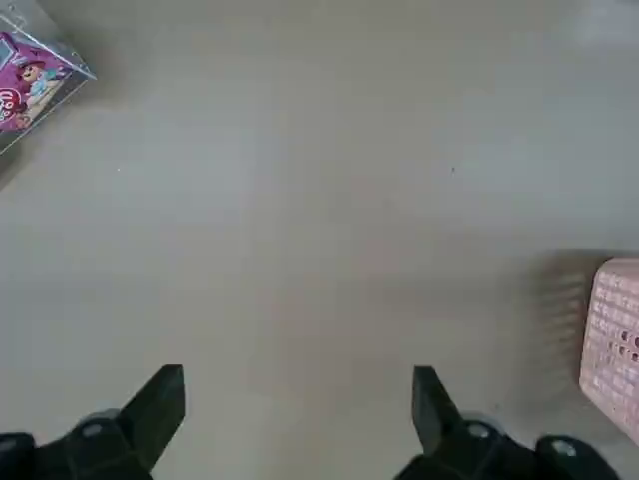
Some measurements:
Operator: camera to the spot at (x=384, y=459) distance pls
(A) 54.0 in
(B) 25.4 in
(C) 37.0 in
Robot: (B)
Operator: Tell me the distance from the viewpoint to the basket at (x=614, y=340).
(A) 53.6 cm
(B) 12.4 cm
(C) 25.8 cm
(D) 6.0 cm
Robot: (A)
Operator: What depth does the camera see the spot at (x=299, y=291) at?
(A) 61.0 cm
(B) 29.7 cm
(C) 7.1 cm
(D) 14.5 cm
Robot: (A)
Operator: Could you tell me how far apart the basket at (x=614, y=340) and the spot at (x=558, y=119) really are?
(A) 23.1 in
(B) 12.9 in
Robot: (B)
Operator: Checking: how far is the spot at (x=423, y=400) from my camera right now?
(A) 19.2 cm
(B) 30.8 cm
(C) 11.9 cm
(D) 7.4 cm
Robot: (C)
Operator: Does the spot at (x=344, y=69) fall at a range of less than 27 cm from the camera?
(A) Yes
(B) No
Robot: (B)
